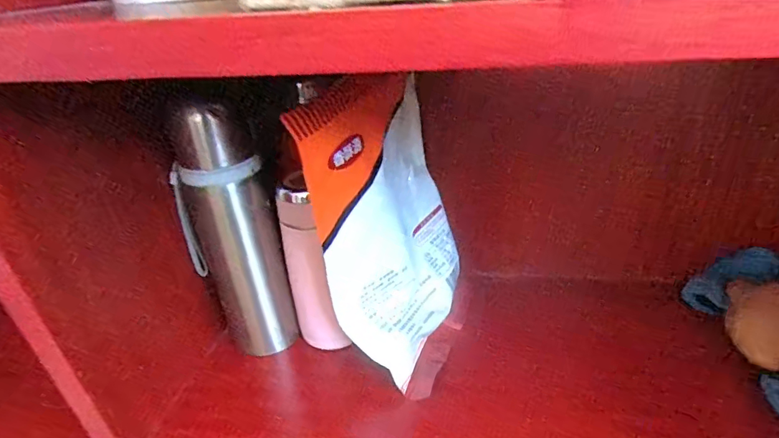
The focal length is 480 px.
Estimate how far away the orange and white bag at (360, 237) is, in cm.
41.2
